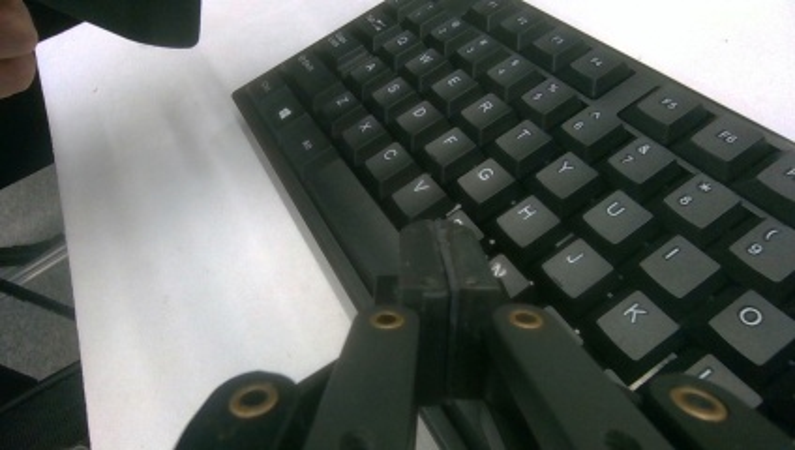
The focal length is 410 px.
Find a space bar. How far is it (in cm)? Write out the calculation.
Location: (362, 229)
Edge pixels: (336, 236), (378, 208)
Size in the image = √((378 - 336)² + (236 - 208)²) = 50 px
Physical size ≈ 1.6 cm
Distance = focal length · physical size / size in the image = 410 · 1.6 / 50 = 13.1 cm
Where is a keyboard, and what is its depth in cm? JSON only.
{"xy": [456, 113], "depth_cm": 14.9}
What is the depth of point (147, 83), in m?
0.24
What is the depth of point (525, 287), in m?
0.11
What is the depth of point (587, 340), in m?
0.10
